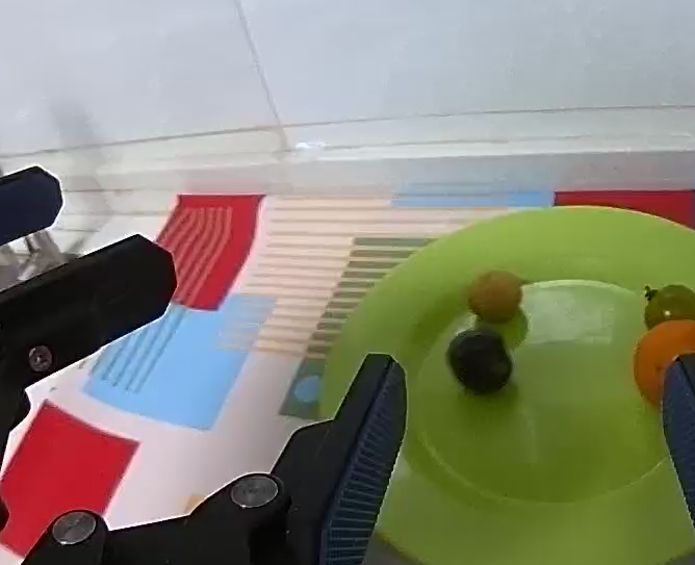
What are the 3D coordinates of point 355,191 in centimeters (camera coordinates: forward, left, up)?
(42.9, -0.5, 6.0)

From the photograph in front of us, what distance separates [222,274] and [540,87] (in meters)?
0.240

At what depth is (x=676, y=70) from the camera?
0.303 meters

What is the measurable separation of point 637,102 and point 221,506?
33.1 centimetres

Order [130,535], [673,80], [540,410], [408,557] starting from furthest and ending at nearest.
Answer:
1. [673,80]
2. [540,410]
3. [408,557]
4. [130,535]

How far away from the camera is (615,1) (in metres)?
0.289

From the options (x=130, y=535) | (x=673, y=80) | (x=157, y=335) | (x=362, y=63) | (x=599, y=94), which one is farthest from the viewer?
(x=157, y=335)

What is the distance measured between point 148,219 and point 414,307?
28.9 cm

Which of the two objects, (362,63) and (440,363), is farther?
(362,63)

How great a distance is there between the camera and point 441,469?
273mm

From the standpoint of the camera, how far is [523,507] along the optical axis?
0.807ft

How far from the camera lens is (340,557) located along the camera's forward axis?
81 millimetres

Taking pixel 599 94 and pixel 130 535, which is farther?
pixel 599 94

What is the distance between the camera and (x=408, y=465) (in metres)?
0.272

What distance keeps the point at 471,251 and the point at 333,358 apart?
9.8 centimetres

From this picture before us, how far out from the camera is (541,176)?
0.367 metres

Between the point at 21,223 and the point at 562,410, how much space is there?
0.230 meters

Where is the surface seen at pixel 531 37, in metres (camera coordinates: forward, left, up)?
(0.324, -0.098, 0.135)

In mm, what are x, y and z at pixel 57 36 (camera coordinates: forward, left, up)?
(461, 249, 183)

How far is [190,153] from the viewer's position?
0.485 metres

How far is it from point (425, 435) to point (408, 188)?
0.583ft

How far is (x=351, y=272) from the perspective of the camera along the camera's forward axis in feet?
1.294

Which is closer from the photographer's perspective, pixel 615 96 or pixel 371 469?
pixel 371 469
